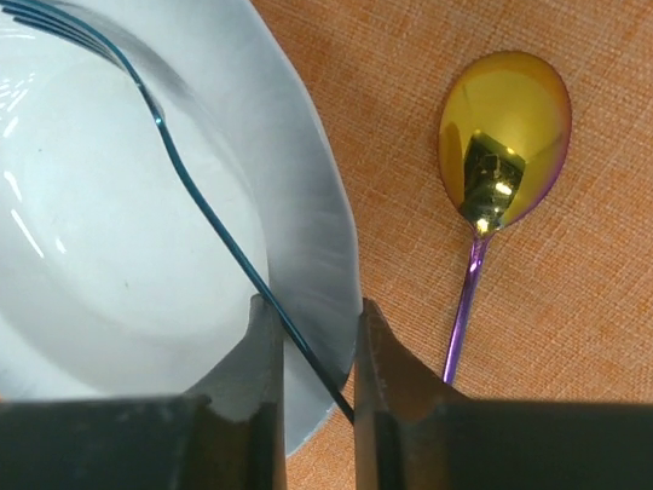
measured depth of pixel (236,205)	169 mm.
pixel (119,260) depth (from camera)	198 mm.
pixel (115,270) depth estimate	200 mm.
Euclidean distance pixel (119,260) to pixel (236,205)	65 mm.
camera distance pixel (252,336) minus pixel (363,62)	-47 mm.
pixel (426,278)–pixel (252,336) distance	85 mm.
